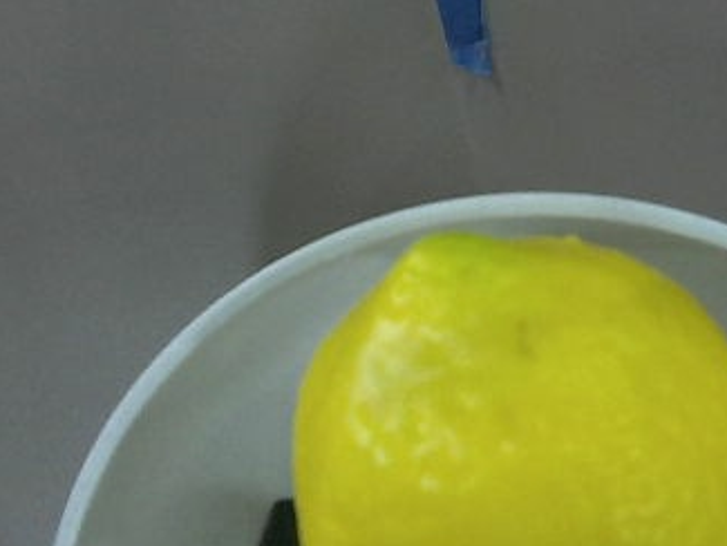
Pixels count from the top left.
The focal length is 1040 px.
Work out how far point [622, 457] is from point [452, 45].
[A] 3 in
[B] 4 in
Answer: B
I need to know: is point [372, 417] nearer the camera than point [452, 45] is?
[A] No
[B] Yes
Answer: B
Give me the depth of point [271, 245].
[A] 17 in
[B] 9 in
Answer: B
